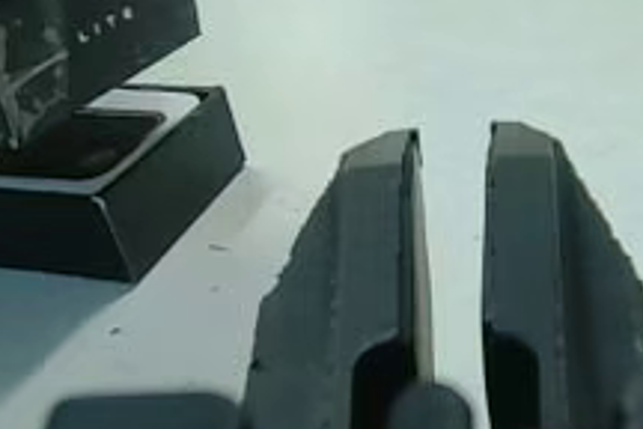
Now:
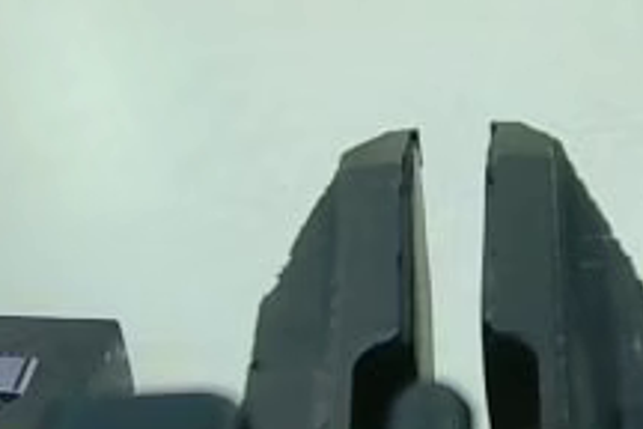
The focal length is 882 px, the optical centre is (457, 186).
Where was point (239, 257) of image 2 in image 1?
[386, 37]
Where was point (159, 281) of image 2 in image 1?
[298, 49]
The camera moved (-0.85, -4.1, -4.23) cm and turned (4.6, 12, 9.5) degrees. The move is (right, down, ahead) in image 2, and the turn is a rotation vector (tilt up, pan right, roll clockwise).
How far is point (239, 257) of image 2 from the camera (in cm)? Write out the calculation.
In image 1: (386, 37)
Lens distortion: small
With the camera's turn undone = (386, 37) rotated by (-4.6, -12, -9.5) degrees = (178, 134)
Shift in y = 134 − 257 = -123 px
Pixels from centre = 134 − 186 = -52 px
Depth = (focal length × move down − pixels from centre × move ahead) ÷ shift = (882 × (-4.1) − (-52) × (-4.23)) ÷ (-123) = (-3616.2 − 219.96) ÷ (-123) = -3836.16 ÷ (-123) = 31.2 cm
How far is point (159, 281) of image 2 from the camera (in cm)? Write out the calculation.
In image 1: (298, 49)
Lens distortion: small
With the camera's turn undone = (298, 49) rotated by (-4.6, -12, -9.5) degrees = (83, 160)
Shift in y = 160 − 281 = -121 px
Pixels from centre = 160 − 186 = -26 px
Depth = (focal length × move down − pixels from centre × move ahead) ÷ shift = (882 × (-4.1) − (-26) × (-4.23)) ÷ (-121) = (-3616.2 − 109.98) ÷ (-121) = -3726.18 ÷ (-121) = 30.8 cm
